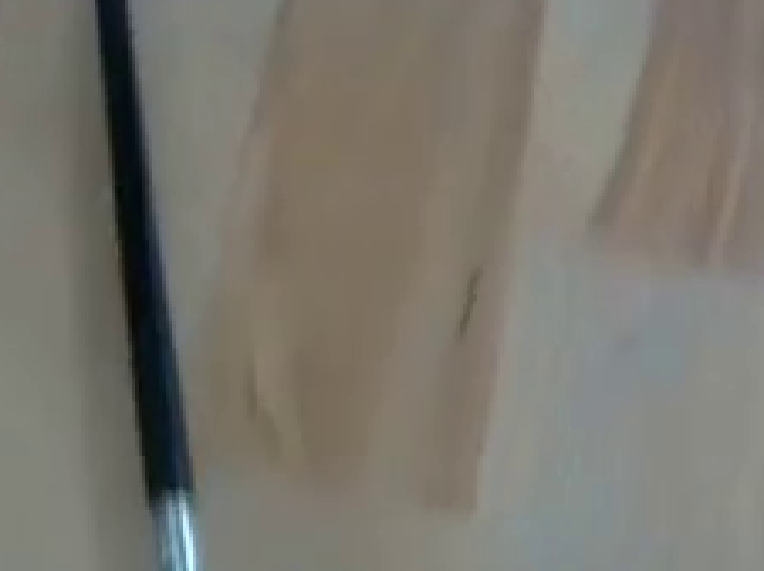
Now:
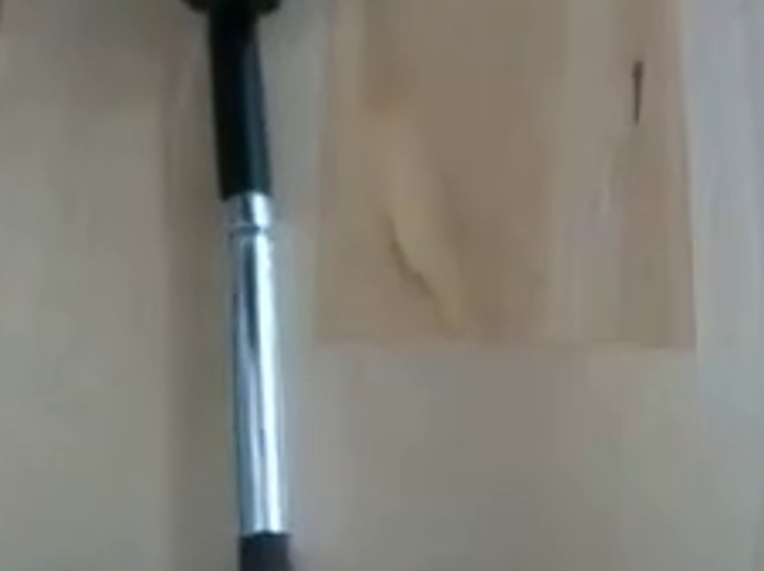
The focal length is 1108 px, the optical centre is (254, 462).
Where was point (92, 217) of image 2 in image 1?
[3, 307]
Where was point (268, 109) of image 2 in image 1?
[171, 251]
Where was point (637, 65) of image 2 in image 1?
[475, 274]
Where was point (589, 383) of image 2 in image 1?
[387, 530]
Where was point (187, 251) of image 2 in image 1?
[79, 353]
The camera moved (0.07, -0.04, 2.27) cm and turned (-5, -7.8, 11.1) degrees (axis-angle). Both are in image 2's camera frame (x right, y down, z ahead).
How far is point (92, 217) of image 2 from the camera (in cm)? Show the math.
Match in image 1: (3, 307)
Lens distortion: small
Without the rotation = (3, 307) rotated by (5, 7.8, -11.1) degrees = (121, 249)
Disparity in y = 249 - 217 = 32 px
Pixels from centre = 249 - 462 = -213 px
Depth = (focal length · move down - pixels from centre · move ahead) / disparity = (1108 · (-0.04) - (-213) · 2.27) / 32 = (-44.32 - (-483.51)) / 32 = 439.19 / 32 = 13.7 cm
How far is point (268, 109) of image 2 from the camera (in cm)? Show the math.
Match in image 1: (171, 251)
Lens distortion: small
Without the rotation = (171, 251) rotated by (5, 7.8, -11.1) degrees = (272, 156)
Disparity in y = 156 - 109 = 47 px
Pixels from centre = 156 - 462 = -306 px
Depth = (focal length · move down - pixels from centre · move ahead) / disparity = (1108 · (-0.04) - (-306) · 2.27) / 47 = (-44.32 - (-694.62)) / 47 = 650.3 / 47 = 13.8 cm
